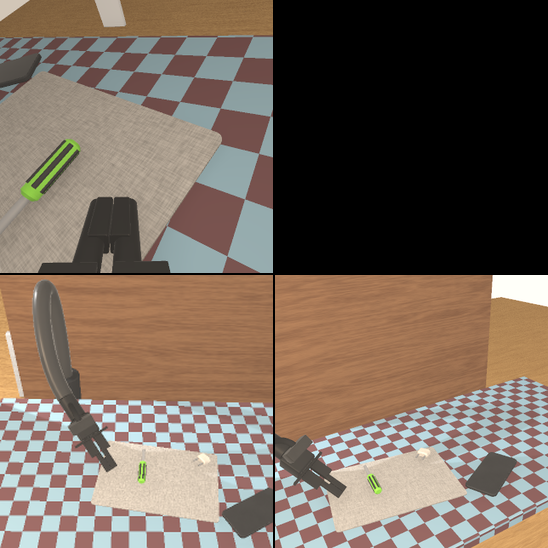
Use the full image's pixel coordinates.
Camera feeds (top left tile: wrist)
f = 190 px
Your fingertips get to the phone at pixel <0, 76> if you move the hand 21.3 centimetres left, 9.2 centimetres up and 25.7 centimetres forward.
Relative to the jaws, the side-to-side position of the screwdriver at pixel <37, 184> is 6.6 centimetres left.
In the gripper's forward direction, the gap from the tips to the screwdriver at pixel <37, 184> measures 3.1 centimetres.
